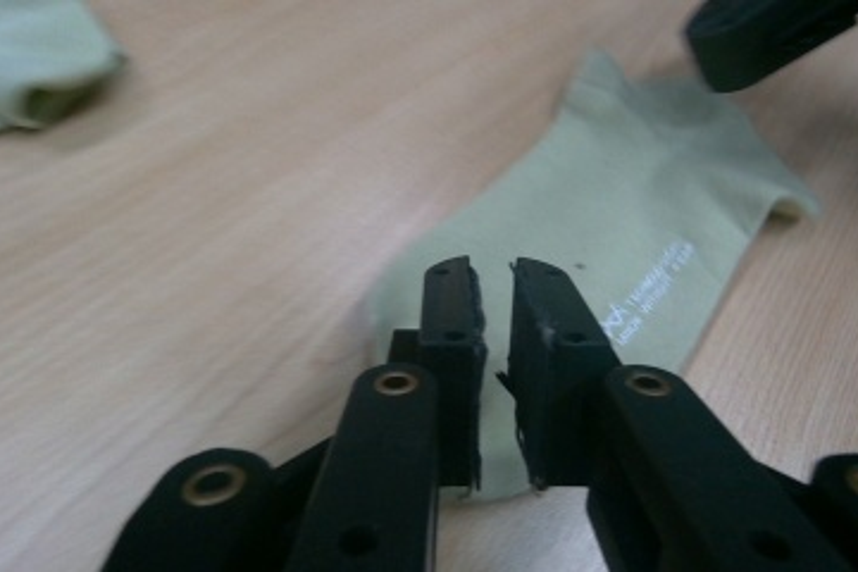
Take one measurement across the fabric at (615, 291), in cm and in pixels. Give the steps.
Real size ≈ 7.8 cm
Edges: (498, 180), (685, 357)
Size in the image = √((685 - 498)² + (357 - 180)²) = 257 px
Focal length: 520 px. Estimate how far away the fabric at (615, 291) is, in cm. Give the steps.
Depth = focal length × real size / size in the image = 520 × 7.8 / 257 = 15.8 cm
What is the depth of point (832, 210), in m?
0.190
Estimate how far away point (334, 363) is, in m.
0.130
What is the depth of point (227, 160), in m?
0.161
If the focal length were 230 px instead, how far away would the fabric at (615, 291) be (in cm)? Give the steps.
Depth = focal length × real size / size in the image = 230 × 7.8 / 257 = 7.0 cm
